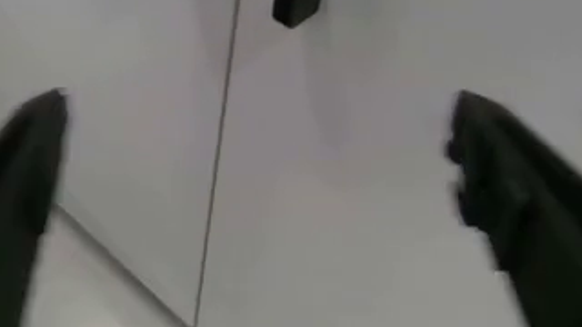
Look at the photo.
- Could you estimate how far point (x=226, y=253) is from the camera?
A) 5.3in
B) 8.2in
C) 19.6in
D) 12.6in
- C) 19.6in
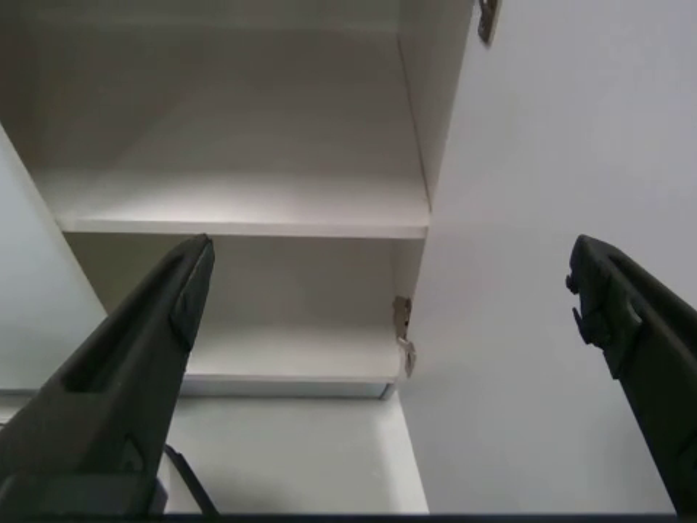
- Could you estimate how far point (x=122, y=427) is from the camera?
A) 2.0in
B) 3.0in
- B) 3.0in
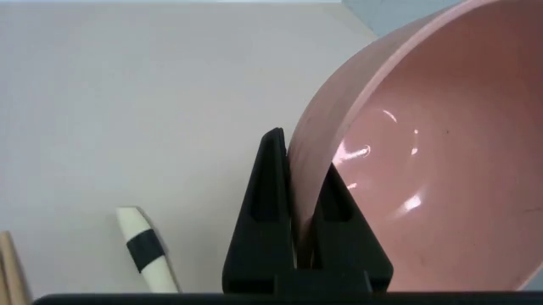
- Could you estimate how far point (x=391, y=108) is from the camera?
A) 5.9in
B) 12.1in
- A) 5.9in
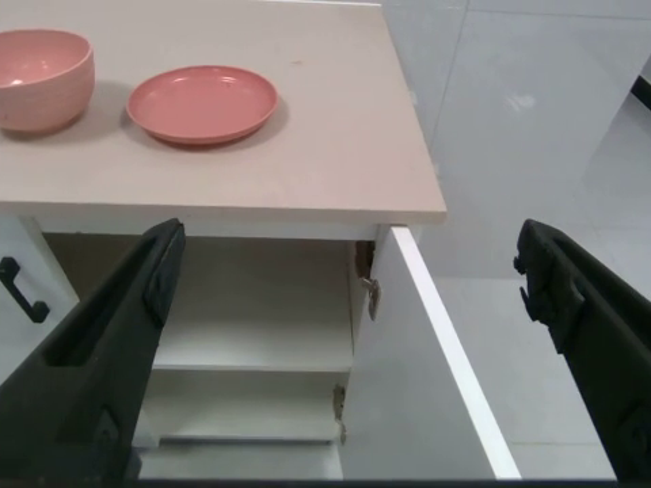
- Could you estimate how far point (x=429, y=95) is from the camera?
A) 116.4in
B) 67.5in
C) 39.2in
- C) 39.2in
